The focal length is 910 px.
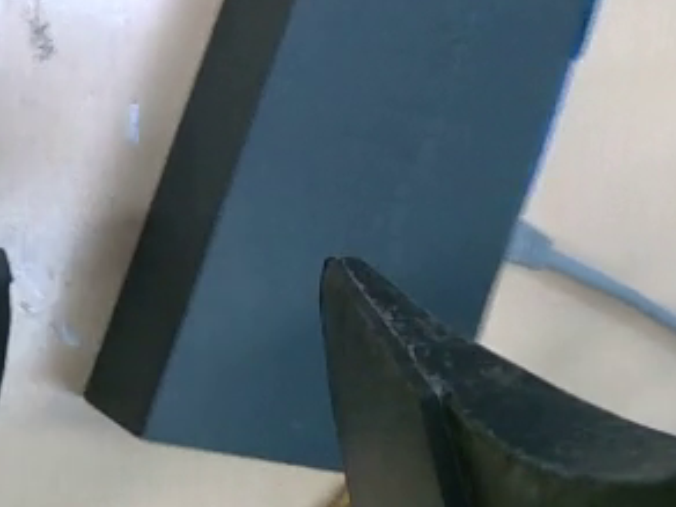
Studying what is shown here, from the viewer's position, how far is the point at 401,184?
215mm

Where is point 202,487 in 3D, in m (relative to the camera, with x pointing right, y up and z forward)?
(-0.034, -0.057, 0.226)

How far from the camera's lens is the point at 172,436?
183mm

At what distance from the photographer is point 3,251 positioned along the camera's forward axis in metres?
0.162

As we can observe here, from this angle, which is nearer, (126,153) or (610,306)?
(126,153)

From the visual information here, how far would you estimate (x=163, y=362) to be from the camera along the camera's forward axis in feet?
0.589

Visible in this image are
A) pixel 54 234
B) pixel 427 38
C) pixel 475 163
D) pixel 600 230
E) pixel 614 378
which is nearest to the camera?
pixel 54 234

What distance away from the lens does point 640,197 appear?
1.135 feet

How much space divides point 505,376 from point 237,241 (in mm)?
96

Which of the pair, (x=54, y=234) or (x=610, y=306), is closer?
(x=54, y=234)

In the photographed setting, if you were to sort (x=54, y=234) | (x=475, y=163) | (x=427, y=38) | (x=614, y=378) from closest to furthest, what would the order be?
(x=54, y=234)
(x=427, y=38)
(x=475, y=163)
(x=614, y=378)

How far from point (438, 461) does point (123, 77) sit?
128mm

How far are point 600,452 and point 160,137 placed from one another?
14.1cm

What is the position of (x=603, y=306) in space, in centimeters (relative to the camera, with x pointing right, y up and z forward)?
(9.3, -1.8, 34.2)

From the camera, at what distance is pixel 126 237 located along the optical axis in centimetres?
19.5

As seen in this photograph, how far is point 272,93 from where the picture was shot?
0.182m

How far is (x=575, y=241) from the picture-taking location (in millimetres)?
322

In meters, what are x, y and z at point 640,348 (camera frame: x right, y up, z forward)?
(0.113, -0.035, 0.369)

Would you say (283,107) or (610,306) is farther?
(610,306)

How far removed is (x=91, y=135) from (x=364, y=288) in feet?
0.275

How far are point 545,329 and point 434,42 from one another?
5.42 inches

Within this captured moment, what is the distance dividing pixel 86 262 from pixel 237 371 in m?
0.039

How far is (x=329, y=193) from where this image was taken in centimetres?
20.0
